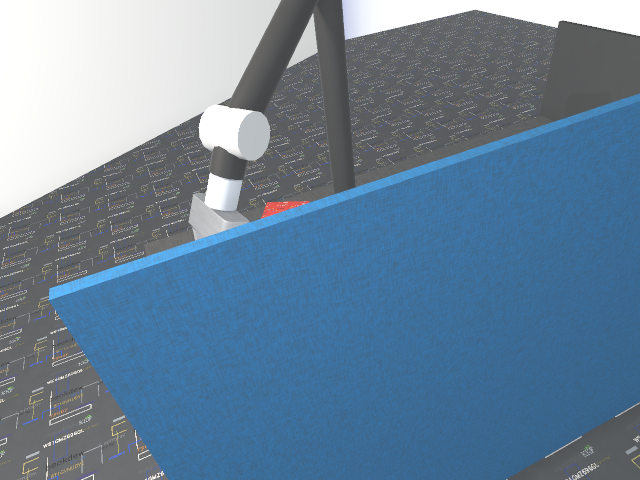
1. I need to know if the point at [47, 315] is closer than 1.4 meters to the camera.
no
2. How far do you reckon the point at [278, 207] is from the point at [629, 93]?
1.29 meters
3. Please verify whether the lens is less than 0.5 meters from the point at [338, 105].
no
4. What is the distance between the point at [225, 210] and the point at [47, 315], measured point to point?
1.97 meters
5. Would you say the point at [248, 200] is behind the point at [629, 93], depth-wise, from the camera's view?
yes
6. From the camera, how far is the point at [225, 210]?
0.74 meters
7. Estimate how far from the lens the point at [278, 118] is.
3.92 meters
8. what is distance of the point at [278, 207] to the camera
1.58 meters
